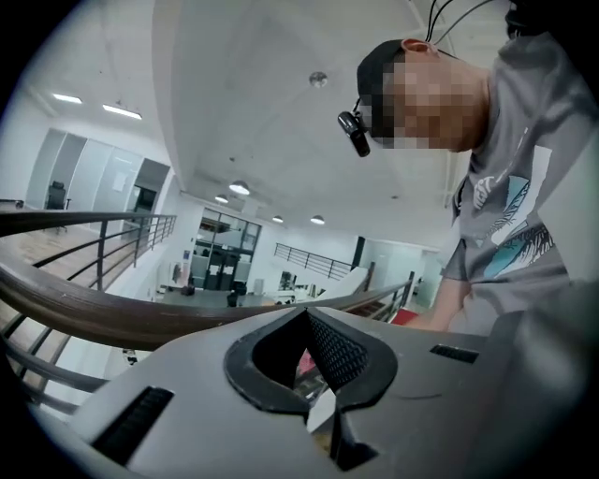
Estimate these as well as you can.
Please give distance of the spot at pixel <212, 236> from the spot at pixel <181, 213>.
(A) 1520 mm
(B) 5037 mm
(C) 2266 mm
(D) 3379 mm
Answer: (C) 2266 mm
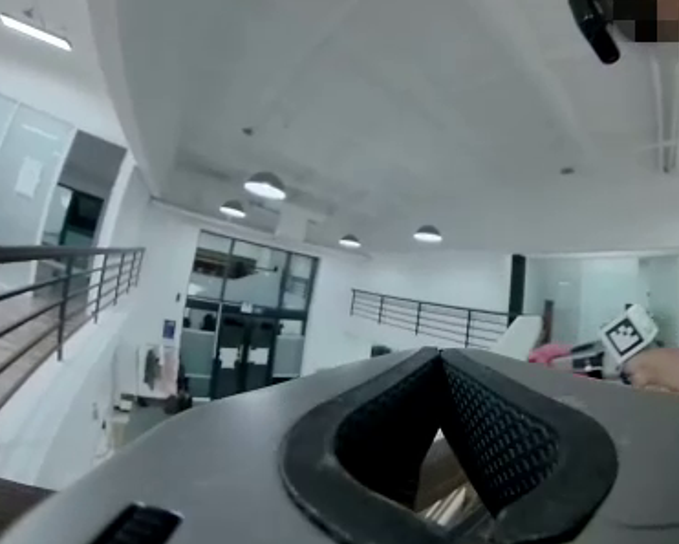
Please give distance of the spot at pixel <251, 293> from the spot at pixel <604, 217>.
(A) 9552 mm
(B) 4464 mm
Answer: (A) 9552 mm
